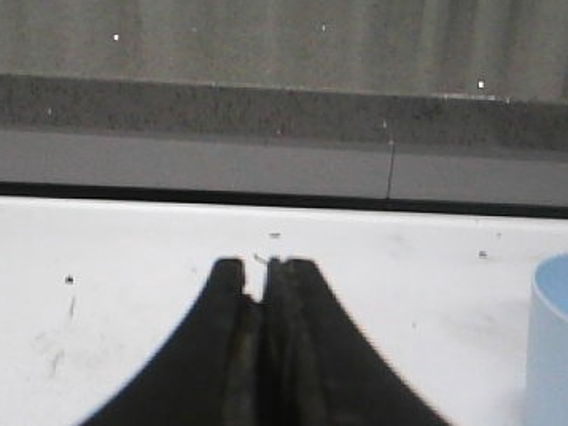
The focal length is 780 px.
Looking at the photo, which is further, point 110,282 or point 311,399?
point 110,282

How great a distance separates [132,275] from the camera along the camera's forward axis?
19.77 inches

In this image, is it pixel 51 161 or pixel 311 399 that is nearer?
pixel 311 399

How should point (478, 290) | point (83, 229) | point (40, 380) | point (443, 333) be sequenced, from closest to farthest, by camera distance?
point (40, 380), point (443, 333), point (478, 290), point (83, 229)

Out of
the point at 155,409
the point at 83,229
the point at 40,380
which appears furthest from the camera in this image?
the point at 83,229

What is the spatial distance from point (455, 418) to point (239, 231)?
0.217 m

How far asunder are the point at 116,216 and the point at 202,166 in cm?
7.5

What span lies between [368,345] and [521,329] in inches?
16.17

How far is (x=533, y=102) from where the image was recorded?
57.0 centimetres

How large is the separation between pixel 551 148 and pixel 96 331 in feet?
1.168

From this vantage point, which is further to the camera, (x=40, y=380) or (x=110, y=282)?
(x=110, y=282)

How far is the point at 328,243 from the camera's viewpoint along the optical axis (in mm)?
559

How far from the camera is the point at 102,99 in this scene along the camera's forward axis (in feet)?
1.849

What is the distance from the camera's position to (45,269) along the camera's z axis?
0.502 m

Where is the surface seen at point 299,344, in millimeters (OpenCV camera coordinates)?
(2, 16, 96)

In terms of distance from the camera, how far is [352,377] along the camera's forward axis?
8.7cm

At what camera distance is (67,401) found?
0.395 meters

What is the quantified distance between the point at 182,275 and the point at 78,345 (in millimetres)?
91

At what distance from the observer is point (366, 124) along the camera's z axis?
57.6 centimetres

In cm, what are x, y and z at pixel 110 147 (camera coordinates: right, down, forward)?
(-13.1, -5.0, 58.4)

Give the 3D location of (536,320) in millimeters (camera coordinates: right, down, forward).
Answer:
(115, 48, 366)

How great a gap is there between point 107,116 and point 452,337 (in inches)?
11.37

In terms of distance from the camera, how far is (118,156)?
0.589m
